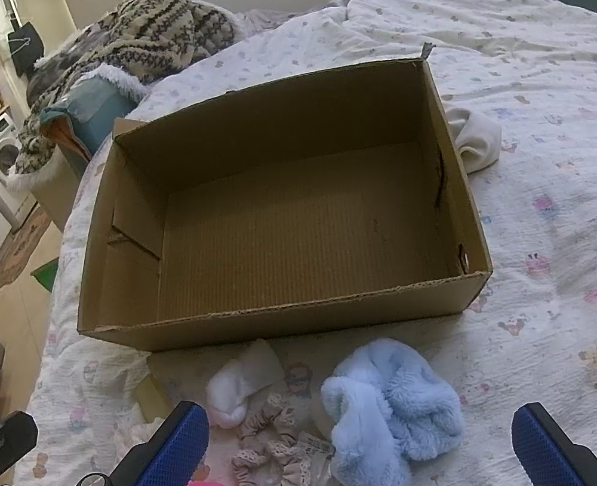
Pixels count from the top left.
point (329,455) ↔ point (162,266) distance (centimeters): 25.3
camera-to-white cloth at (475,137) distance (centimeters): 32.5
